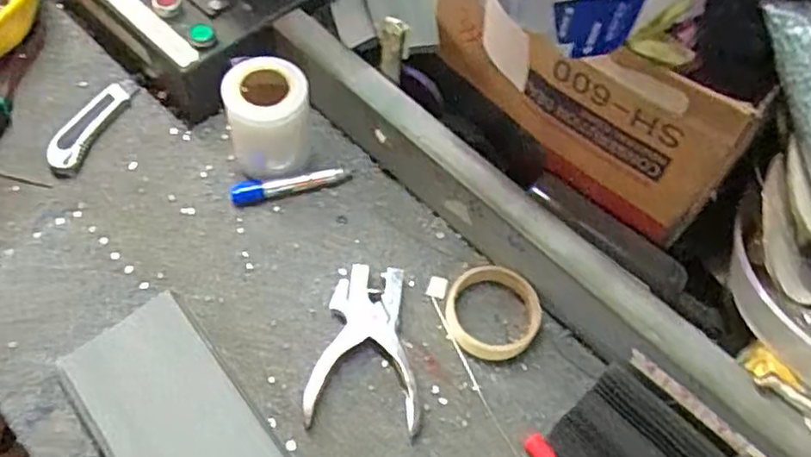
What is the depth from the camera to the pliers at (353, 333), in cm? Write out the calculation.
Edge pixels: (401, 269), (306, 427)
Real span across the view ≈ 16.4 cm
Apparent span = √((401 − 306)² + (427 − 269)²) = 184 px
Focal length ≈ 670 px
Depth = focal length × real span ÷ apparent span = 670 × 16.4 ÷ 184 = 59.7 cm
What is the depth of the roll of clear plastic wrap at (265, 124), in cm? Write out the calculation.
Edge pixels: (265, 56), (265, 178)
Real span across the view ≈ 12.3 cm
Apparent span = 178 − 56 = 122 px
Depth = focal length × real span ÷ apparent span = 670 × 12.3 ÷ 122 = 67.5 cm
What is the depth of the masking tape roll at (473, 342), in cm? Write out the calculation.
Edge pixels: (443, 313), (542, 313)
Real span across the view ≈ 9.1 cm
Apparent span = 542 − 443 = 99 px
Depth = focal length × real span ÷ apparent span = 670 × 9.1 ÷ 99 = 61.6 cm
